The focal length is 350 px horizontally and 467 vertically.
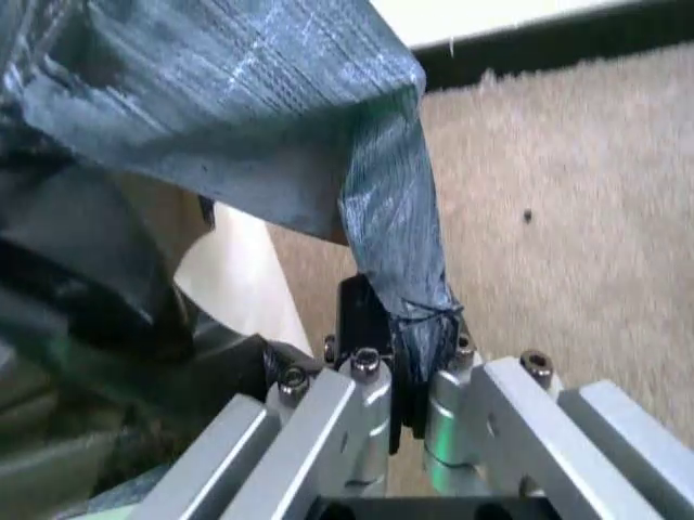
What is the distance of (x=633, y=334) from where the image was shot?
0.941 feet

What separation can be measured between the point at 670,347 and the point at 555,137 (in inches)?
8.07

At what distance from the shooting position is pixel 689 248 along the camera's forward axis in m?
0.31

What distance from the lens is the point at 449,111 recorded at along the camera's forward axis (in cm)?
46.8

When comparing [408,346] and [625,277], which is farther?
[625,277]

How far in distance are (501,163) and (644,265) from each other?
157 millimetres

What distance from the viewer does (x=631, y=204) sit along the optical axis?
0.34m

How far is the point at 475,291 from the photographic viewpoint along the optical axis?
0.34 meters

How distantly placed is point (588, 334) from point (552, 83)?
26.7cm

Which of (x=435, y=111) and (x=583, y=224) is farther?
(x=435, y=111)

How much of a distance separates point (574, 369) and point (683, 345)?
0.271 feet

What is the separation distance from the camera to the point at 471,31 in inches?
17.37

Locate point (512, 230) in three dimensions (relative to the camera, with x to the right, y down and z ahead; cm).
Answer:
(17.4, -2.5, 36.1)

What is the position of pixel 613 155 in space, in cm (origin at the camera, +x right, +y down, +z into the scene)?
(28.8, -8.6, 37.1)

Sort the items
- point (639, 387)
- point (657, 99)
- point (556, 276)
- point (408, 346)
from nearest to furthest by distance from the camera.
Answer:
point (408, 346) < point (639, 387) < point (556, 276) < point (657, 99)

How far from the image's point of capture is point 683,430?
9.78 inches

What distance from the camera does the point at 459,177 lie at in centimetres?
41.3

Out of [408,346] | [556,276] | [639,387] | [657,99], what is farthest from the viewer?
[657,99]

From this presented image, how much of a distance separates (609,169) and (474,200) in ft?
0.45

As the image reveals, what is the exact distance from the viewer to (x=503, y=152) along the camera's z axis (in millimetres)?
414

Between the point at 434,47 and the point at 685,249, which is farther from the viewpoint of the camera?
the point at 434,47

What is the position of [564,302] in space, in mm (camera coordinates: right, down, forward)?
(199, 27, 313)

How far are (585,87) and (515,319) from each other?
0.877ft
